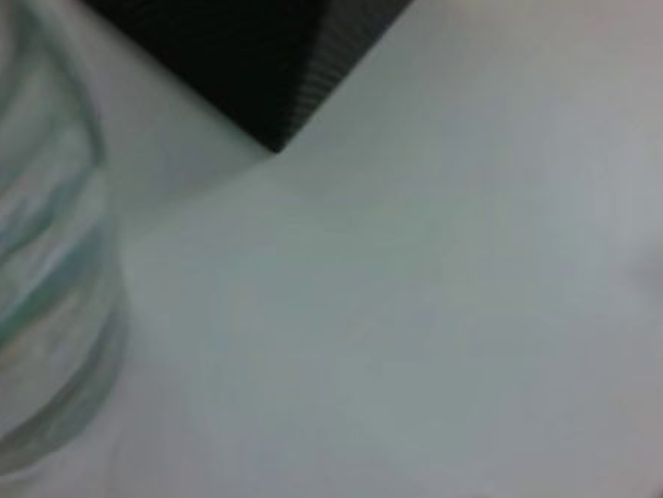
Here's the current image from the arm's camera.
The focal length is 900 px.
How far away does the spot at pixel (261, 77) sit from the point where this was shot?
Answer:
8.0 inches, roughly.
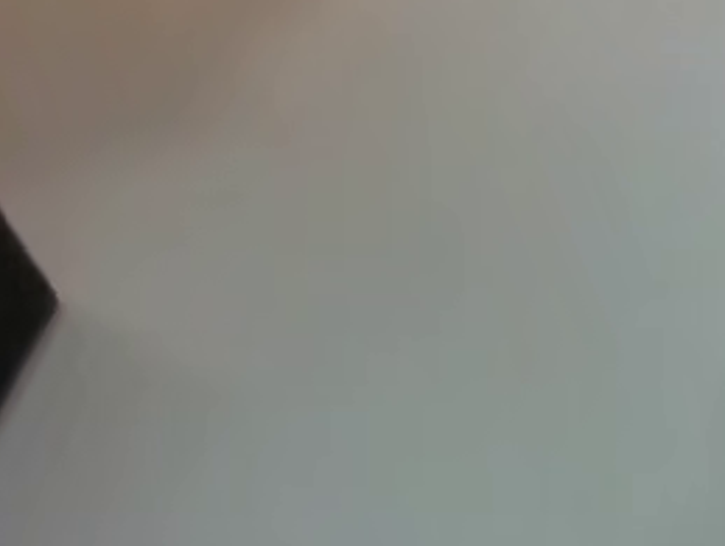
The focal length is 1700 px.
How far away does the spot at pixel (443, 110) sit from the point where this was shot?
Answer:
9.8 inches, roughly.
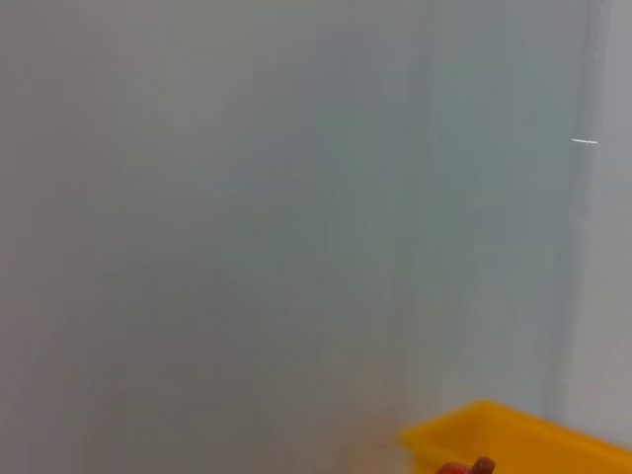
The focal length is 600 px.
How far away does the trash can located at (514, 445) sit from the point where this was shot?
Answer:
21.0 inches, roughly.
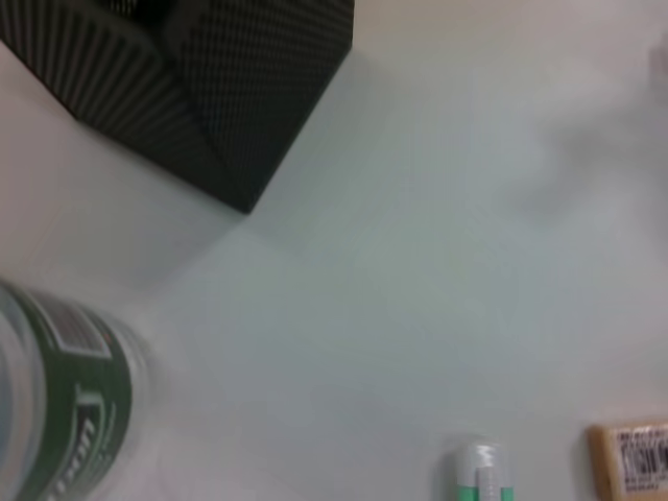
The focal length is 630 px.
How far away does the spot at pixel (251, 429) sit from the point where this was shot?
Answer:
7.8 inches, roughly.
